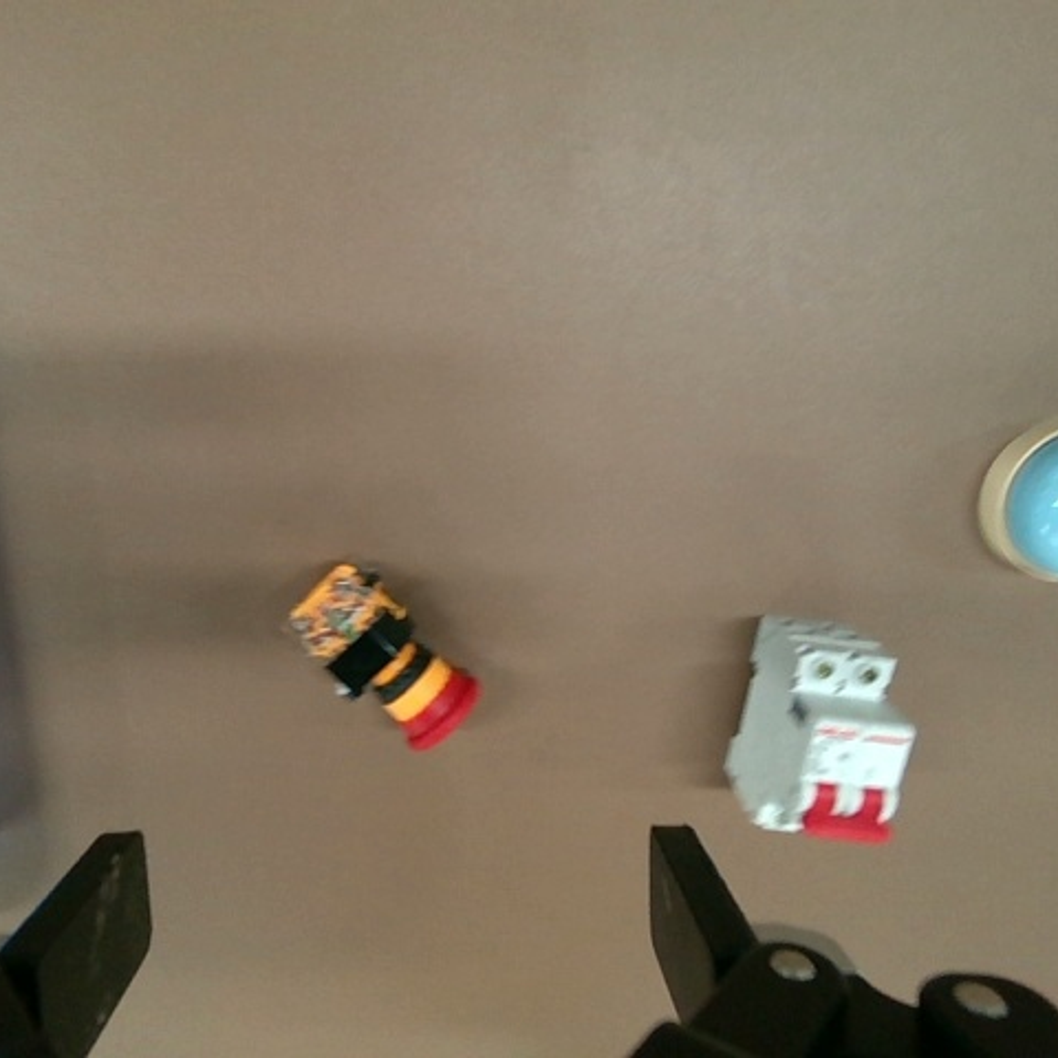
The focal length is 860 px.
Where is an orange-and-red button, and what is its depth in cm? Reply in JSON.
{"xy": [384, 655], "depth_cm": 32.9}
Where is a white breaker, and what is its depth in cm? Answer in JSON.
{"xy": [821, 728], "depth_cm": 30.1}
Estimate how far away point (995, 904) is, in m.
0.40
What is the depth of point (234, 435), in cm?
33.6
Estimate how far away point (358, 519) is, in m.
0.34
